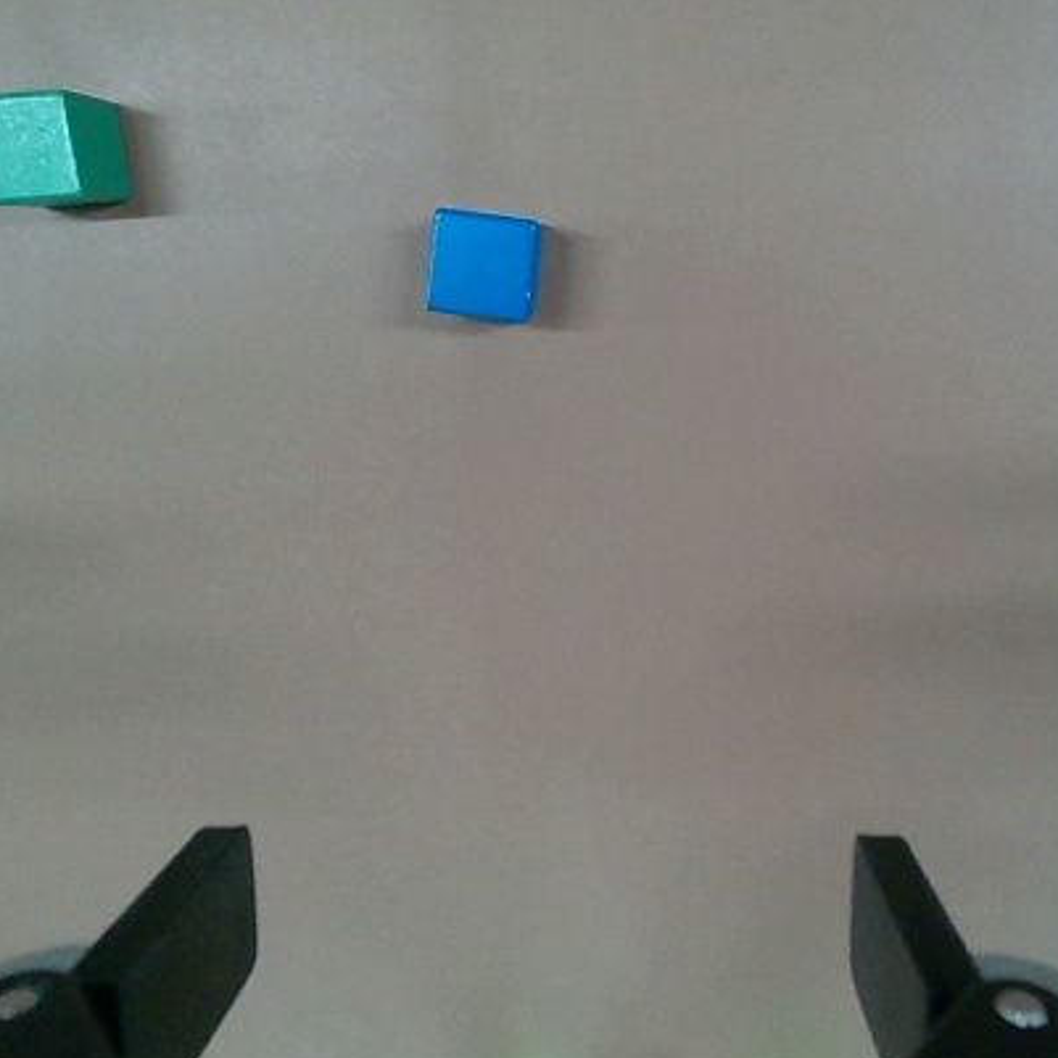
How about the blue block @ <481, 251>, does it exceed 10 cm across?
A: No B: Yes
Answer:
A
What distance separates the blue block @ <481, 251> from the green block @ <48, 146>?
A: 65.1 cm B: 22.0 cm C: 31.6 cm D: 45.3 cm
Answer:
B
